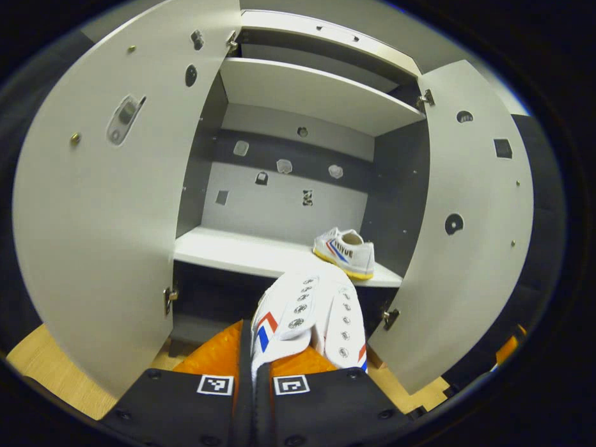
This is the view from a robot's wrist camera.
Operator: Tell me the distance from the viewpoint to the spot at (364, 86). (Unit: millimeters)
Robot: 277 mm
Operator: Tell me the distance from the viewpoint to the spot at (246, 363). (Unit: millimeters)
Robot: 72 mm
Operator: Tell me the distance from the viewpoint to the spot at (368, 87). (Unit: millimeters)
Robot: 278 mm
Operator: Tell me the distance from the viewpoint to the spot at (338, 321). (Unit: millimeters)
Robot: 114 mm
Operator: Tell me the distance from the viewpoint to the spot at (288, 367). (Unit: millimeters)
Robot: 73 mm
Operator: Tell me the distance from the viewpoint to the spot at (352, 362). (Unit: millimeters)
Robot: 86 mm
Operator: what is distance of the spot at (316, 300) to the camera
(Unit: millimeters)
Robot: 128 mm
